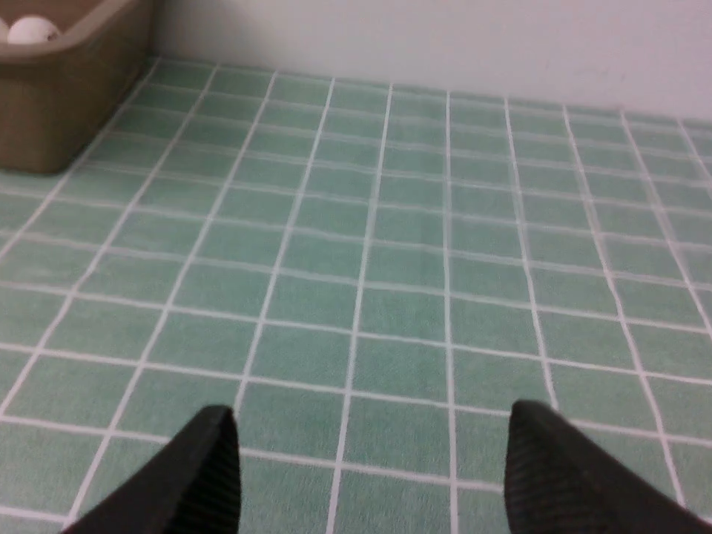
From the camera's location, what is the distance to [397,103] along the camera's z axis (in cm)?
61.1

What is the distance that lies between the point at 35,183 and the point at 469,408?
318 millimetres

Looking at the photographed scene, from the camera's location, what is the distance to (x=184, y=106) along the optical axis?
0.566 metres

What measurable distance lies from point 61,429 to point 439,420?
0.171 m

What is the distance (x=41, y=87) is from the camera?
40.0cm

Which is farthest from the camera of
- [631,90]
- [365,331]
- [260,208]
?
[631,90]

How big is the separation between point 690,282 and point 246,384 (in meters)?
0.290

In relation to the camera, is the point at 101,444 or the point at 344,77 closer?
the point at 101,444

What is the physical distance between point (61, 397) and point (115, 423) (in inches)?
1.21

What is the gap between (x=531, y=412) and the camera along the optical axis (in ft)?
0.360

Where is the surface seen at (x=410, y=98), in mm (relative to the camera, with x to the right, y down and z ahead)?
(50, -155, 622)

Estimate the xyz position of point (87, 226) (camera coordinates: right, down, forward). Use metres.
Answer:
(-0.167, -0.025, 0.417)

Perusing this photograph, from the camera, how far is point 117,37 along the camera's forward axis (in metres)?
0.482

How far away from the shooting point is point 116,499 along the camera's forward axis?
0.275 ft

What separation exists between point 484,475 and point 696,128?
0.475 m

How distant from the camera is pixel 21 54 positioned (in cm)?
37.8

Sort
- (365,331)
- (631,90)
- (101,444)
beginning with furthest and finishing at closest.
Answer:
(631,90), (365,331), (101,444)

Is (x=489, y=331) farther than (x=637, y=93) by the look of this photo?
No

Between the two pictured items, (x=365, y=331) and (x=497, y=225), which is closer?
(x=365, y=331)

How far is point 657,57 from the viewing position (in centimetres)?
56.9

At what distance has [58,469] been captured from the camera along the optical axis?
0.279m

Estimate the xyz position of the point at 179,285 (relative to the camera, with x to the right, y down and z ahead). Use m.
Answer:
(-0.100, 0.010, 0.381)

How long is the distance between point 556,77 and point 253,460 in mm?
439
